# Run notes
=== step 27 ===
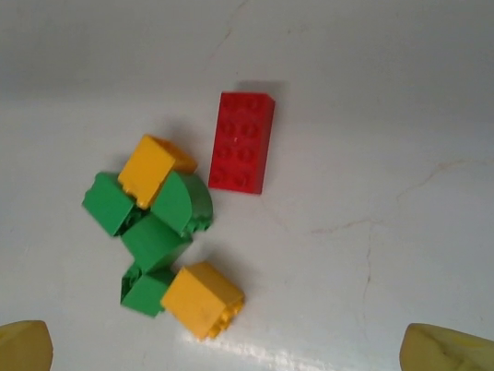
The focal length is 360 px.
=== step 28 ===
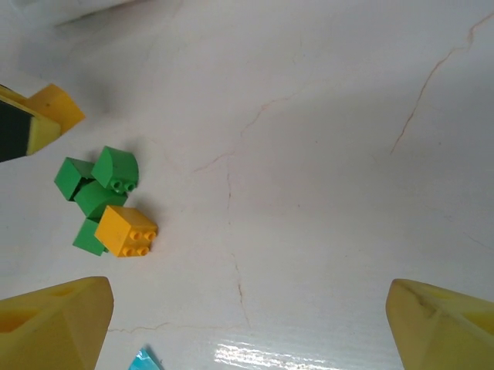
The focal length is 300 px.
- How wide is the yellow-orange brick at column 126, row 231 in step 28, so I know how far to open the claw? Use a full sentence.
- The real width of the yellow-orange brick at column 126, row 231 in step 28 is roughly 49 millimetres.
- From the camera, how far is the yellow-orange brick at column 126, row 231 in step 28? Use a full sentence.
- The estimated depth of the yellow-orange brick at column 126, row 231 in step 28 from the camera is 255 millimetres.
